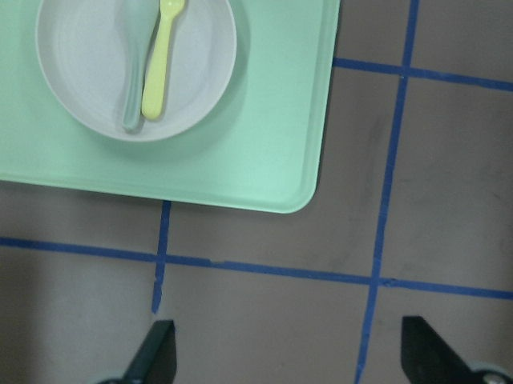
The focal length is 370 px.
Prompt: If someone wants to set a spoon beside the spoon at <136, 28> on the side opposite the gripper, which side, right or left, in the camera's view should they use?
Response: Left

Prompt: If I crop the image to keep only what lies right of the gripper, will the spoon at <136, 28> still be in the crop?
Response: No

Prompt: To look directly at the plate at <81, 44>, should a person sharing the camera's viewpoint turn left or right?
Response: Left

